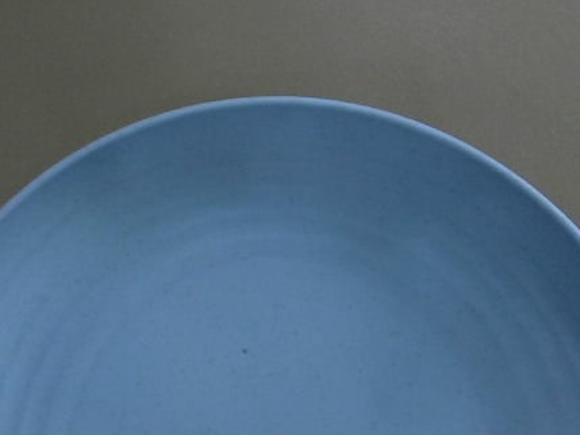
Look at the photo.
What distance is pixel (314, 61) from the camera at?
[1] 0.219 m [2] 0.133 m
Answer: 1
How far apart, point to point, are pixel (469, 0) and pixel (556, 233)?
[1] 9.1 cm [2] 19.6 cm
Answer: 1
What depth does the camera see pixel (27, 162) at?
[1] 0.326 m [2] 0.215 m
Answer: 2
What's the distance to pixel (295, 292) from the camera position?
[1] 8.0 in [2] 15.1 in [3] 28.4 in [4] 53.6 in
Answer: 1
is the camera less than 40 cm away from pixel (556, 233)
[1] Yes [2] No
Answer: 1
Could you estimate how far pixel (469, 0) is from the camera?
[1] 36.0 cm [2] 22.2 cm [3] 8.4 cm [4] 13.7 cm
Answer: 2
